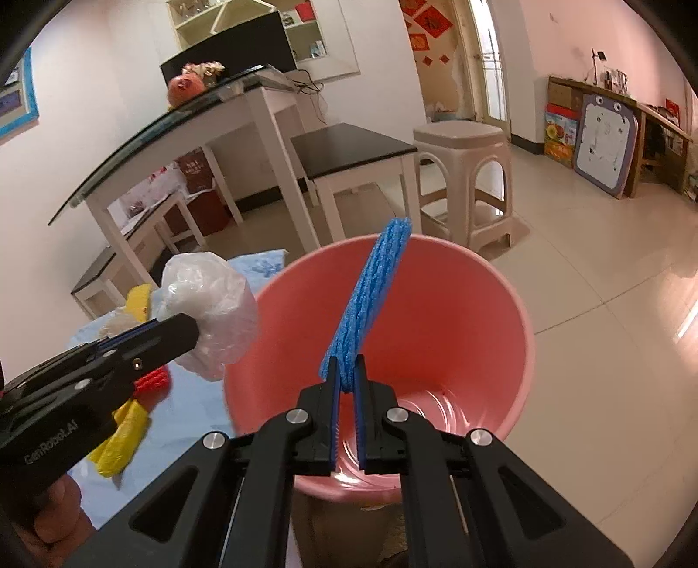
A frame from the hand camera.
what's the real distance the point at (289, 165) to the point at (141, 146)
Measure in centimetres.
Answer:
41.2 cm
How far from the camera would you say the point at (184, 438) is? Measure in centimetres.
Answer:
18.0 cm
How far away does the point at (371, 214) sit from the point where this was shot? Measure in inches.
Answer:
53.8 in
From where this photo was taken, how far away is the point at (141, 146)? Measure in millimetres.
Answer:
450 mm
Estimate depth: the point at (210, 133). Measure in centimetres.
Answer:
48.9 cm
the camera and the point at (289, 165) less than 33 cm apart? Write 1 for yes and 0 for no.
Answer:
0
